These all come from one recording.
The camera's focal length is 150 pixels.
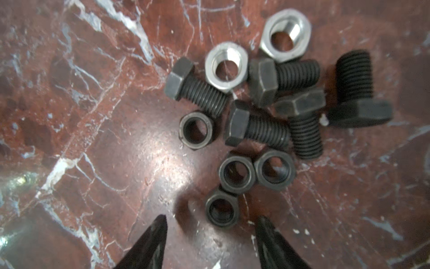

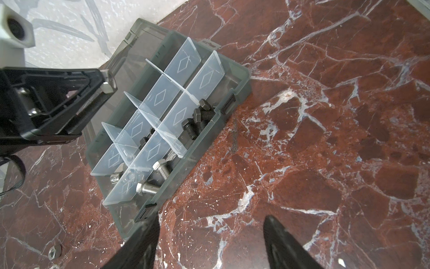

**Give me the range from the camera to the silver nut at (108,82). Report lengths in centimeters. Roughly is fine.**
Estimated at 18 cm.

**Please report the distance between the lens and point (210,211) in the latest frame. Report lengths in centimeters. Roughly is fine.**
I'd estimate 23 cm.

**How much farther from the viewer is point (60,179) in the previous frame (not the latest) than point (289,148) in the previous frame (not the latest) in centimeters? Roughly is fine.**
About 3 cm further away.

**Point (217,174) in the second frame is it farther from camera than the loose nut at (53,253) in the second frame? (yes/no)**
No.

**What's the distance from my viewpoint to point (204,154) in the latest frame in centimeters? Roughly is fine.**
Estimated at 26 cm.

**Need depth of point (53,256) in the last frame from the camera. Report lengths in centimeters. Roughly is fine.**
Estimated at 33 cm.

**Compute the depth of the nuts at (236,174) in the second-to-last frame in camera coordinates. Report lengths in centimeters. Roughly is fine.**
It's about 10 cm away.

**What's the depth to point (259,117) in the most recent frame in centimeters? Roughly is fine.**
Estimated at 24 cm.

